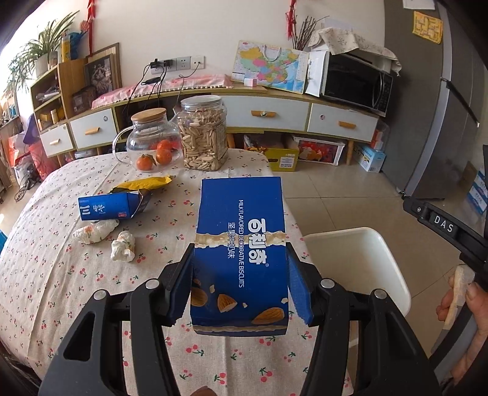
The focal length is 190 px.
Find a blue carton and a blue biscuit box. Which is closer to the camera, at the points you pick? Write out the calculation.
Blue carton: at (119, 205), depth ≈ 24.2 cm
Blue biscuit box: at (239, 288), depth ≈ 8.9 cm
Compare the depths: 8.9 < 24.2
Answer: blue biscuit box
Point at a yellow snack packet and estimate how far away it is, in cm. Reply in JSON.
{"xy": [149, 183], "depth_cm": 30.5}
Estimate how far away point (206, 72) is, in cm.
92.1
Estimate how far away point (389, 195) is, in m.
0.89
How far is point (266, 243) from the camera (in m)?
0.10
